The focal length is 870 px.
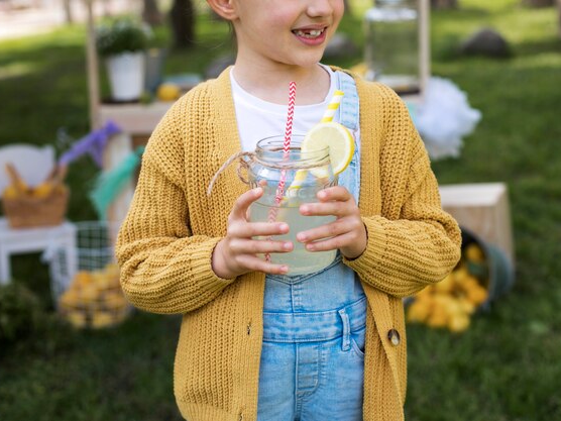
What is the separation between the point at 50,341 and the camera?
3936 mm

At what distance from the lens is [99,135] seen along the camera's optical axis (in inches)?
162

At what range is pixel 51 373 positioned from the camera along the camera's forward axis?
3725 mm

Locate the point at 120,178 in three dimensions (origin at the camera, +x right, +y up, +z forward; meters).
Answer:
(-0.75, 0.15, 4.08)

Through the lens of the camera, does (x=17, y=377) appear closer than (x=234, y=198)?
No

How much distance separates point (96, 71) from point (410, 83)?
1.59 m

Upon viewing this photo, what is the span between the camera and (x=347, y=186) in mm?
1672

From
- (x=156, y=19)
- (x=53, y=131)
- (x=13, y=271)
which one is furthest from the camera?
(x=156, y=19)

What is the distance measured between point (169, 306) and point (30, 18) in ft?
81.1

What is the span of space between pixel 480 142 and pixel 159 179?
17.8ft

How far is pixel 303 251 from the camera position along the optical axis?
1.51 meters

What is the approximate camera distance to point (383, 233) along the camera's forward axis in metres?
1.62

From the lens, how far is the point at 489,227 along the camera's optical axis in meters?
4.26

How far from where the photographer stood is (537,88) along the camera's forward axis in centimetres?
807

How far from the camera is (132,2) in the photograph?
23.3m

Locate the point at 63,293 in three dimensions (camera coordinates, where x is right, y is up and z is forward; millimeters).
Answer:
(-1103, -420, 4400)

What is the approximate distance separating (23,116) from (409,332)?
596 centimetres

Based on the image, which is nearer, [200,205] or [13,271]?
[200,205]

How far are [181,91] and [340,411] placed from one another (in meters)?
3.01

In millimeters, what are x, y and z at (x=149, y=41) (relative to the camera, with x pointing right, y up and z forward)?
(-701, 904, 4662)

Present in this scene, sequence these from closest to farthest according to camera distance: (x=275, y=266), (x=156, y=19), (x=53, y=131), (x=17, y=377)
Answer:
1. (x=275, y=266)
2. (x=17, y=377)
3. (x=53, y=131)
4. (x=156, y=19)

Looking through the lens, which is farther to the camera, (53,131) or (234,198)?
(53,131)

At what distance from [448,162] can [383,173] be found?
4910 mm
